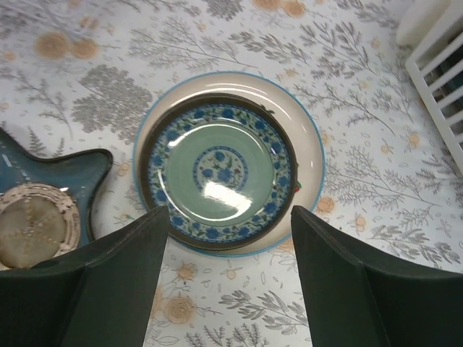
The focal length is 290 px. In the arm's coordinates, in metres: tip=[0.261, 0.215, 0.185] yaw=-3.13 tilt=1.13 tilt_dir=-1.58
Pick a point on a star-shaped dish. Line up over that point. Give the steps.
Star-shaped dish: pixel (77, 173)
Where the gripper would land: (224, 230)
Error right in the picture ≈ -0.153 m
Error up in the picture ≈ 0.058 m
Picture right, in the arm's axes = (cos(yaw), sin(yaw)) = (cos(-3.13), sin(-3.13)) = (-1.000, -0.012)
Picture up, in the arm's axes = (-sin(yaw), cos(yaw)) = (0.012, -1.000)
Move = error right × picture right + error up × picture up = -0.153 × (-1.000, -0.012) + 0.058 × (0.012, -1.000) = (0.154, -0.056) m
Goal = tip + move = (0.261, 0.215) + (0.154, -0.056) = (0.415, 0.159) m
Distance to move = √(0.154² + (-0.056)²) = 0.164 m
Lined up before moving (within 0.02 m)? 0.164 ≥ 0.02, so no
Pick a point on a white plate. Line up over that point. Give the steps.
White plate: pixel (251, 87)
Where the gripper would land: (224, 230)
Error right in the picture ≈ 0.030 m
Error up in the picture ≈ 0.164 m
Picture right, in the arm's axes = (cos(yaw), sin(yaw)) = (cos(-3.13), sin(-3.13)) = (-1.000, -0.012)
Picture up, in the arm's axes = (-sin(yaw), cos(yaw)) = (0.012, -1.000)
Move = error right × picture right + error up × picture up = 0.030 × (-1.000, -0.012) + 0.164 × (0.012, -1.000) = (-0.028, -0.164) m
Goal = tip + move = (0.261, 0.215) + (-0.028, -0.164) = (0.233, 0.051) m
Distance to move = √((-0.028)² + (-0.164)²) = 0.166 m
Lined up before moving (within 0.02 m)? 0.166 ≥ 0.02, so no
